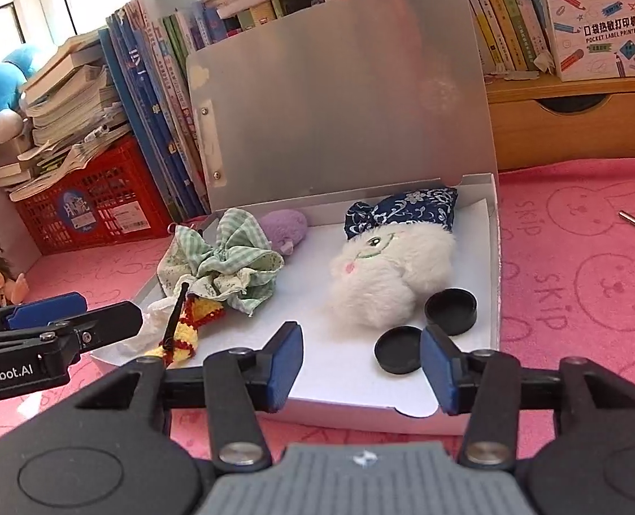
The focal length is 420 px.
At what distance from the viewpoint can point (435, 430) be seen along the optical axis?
194 millimetres

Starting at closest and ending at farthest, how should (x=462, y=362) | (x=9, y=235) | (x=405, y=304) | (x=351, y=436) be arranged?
(x=462, y=362), (x=351, y=436), (x=405, y=304), (x=9, y=235)

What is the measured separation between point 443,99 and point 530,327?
8.40 inches

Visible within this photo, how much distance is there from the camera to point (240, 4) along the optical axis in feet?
1.269

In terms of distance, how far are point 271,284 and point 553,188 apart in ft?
0.892

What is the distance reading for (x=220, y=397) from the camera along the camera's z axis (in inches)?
3.05

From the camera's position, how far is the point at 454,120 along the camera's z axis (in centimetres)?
34.2

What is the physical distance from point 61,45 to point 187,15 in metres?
0.181

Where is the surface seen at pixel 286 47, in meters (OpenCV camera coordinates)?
(-0.035, -0.209, 0.385)

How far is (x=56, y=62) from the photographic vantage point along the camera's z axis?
0.424m

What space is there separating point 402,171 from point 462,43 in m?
0.132

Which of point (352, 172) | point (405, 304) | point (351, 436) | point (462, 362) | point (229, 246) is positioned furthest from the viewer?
point (352, 172)

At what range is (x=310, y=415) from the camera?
0.220 metres

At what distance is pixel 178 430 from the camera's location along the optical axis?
26.0cm

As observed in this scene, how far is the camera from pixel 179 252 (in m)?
0.381

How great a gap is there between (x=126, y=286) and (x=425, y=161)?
360 millimetres

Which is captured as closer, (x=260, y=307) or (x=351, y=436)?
(x=351, y=436)

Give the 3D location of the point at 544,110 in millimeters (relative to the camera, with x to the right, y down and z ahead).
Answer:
(211, -137, 335)

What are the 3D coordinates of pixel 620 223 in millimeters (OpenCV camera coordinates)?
(241, -24, 274)

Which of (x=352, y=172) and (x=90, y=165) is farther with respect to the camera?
(x=90, y=165)

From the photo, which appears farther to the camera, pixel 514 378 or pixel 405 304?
pixel 405 304

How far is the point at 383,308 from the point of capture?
263 mm

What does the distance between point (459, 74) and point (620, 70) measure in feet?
0.535
